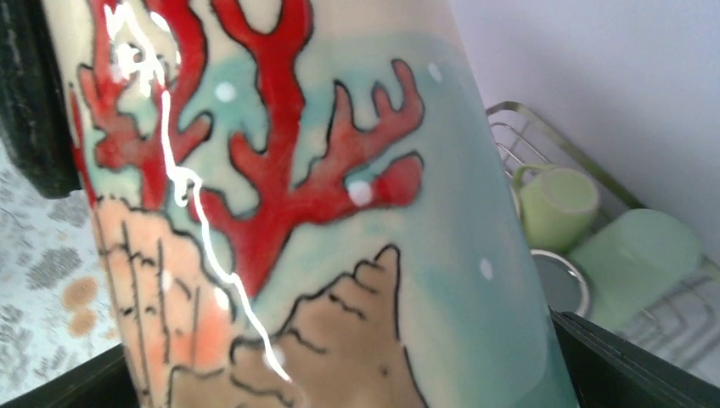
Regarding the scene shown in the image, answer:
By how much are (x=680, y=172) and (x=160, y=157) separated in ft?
1.351

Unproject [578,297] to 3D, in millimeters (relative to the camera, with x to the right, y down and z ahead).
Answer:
(186, 77, 310)

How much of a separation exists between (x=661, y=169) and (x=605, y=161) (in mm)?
55

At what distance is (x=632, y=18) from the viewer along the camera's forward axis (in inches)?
12.01

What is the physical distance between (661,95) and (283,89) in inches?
14.87

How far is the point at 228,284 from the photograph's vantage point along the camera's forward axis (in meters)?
0.054

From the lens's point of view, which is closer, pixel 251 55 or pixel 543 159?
pixel 251 55

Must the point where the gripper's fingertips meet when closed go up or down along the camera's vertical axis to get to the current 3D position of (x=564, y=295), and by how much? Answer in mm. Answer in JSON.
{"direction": "down", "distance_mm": 42}

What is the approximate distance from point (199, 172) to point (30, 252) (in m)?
0.588

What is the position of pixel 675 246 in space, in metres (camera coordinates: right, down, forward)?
(0.252, 0.032, 0.290)

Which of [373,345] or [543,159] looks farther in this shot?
[543,159]

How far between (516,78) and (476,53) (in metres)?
0.076

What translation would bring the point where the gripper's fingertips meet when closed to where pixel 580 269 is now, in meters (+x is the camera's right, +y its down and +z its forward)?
(0.201, 0.024, 0.241)

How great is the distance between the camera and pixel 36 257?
46.7 centimetres

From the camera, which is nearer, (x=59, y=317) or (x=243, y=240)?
(x=243, y=240)

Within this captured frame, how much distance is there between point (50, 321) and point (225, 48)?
527 mm

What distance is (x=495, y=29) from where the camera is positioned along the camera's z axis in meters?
0.446

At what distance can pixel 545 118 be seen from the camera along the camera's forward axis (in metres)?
0.432

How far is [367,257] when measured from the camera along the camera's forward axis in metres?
0.057

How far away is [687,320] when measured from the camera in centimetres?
37.2

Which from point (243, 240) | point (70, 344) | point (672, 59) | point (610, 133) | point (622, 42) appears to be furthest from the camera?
point (70, 344)

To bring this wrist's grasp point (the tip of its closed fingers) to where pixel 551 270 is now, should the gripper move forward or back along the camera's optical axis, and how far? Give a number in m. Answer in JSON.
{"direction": "forward", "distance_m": 0.230}

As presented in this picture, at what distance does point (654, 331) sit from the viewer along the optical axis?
40.4cm

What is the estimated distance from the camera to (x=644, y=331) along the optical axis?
1.324 feet

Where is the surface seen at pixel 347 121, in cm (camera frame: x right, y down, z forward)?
(-0.2, -1.3, 5.7)

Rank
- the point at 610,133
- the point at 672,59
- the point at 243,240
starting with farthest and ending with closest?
the point at 610,133, the point at 672,59, the point at 243,240

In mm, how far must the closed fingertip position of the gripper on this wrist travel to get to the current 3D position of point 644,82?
362
